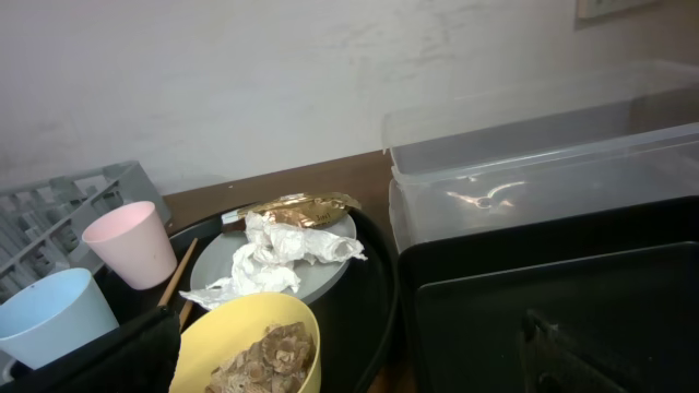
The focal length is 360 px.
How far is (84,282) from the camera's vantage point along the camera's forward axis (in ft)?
1.048

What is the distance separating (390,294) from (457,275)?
0.063 m

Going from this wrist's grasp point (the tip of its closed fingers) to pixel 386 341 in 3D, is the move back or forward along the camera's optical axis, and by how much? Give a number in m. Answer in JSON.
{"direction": "forward", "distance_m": 0.162}

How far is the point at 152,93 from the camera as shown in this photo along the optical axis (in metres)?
0.575

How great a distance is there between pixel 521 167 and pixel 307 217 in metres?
0.225

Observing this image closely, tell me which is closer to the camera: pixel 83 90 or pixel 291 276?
pixel 291 276

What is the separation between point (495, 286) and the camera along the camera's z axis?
0.306 m

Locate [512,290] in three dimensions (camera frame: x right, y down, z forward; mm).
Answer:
(141, 81, 299)

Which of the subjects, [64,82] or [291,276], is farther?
[64,82]

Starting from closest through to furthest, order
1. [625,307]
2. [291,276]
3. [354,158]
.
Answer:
1. [625,307]
2. [291,276]
3. [354,158]

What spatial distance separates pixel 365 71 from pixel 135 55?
0.359m

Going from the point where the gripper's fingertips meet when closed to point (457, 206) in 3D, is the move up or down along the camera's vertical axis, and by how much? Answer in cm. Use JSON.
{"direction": "up", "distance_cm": 2.5}

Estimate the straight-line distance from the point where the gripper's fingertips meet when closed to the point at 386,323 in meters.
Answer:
0.187

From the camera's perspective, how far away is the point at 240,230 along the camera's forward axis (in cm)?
43.0

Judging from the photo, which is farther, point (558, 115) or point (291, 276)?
point (558, 115)

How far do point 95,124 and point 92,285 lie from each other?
1.365ft

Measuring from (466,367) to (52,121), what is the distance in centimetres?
73.0

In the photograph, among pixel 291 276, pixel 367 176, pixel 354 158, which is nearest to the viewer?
pixel 291 276

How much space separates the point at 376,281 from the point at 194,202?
0.401m

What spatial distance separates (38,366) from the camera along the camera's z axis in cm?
28.0

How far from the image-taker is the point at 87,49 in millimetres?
545

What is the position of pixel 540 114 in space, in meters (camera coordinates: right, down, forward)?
(0.318, -0.134, 0.578)

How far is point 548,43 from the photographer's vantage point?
1.747ft

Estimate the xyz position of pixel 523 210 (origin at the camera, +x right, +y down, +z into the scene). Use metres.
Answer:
(0.158, 0.013, 0.315)

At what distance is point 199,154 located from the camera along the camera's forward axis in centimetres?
62.7

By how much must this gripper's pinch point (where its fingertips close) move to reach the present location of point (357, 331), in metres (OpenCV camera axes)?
(0.010, 0.079, 0.202)

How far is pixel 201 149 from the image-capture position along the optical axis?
0.622 m
